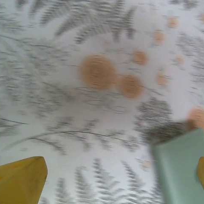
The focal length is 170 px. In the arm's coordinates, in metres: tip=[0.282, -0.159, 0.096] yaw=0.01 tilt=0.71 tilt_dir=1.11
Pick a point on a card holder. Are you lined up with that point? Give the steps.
Card holder: pixel (181, 170)
Where the gripper would land if lowered vertically: (98, 148)
Gap right in the image ≈ 0.084 m
Gap up in the image ≈ -0.024 m
Image right, in the arm's axes = (cos(yaw), sin(yaw)) = (cos(0.01), sin(0.01)) = (1.000, 0.010)
Image up, in the arm's axes = (-sin(yaw), cos(yaw)) = (-0.010, 1.000)
Move = gap right × image right + gap up × image up = 0.084 × (1.000, 0.010) + (-0.024) × (-0.010, 1.000) = (0.084, -0.023) m
New position = tip + move = (0.282, -0.159) + (0.084, -0.023) = (0.366, -0.182) m
Distance to move = √(0.084² + (-0.023)²) = 0.087 m
Lined up (within 0.02 m)? 0.087 ≥ 0.02, so no
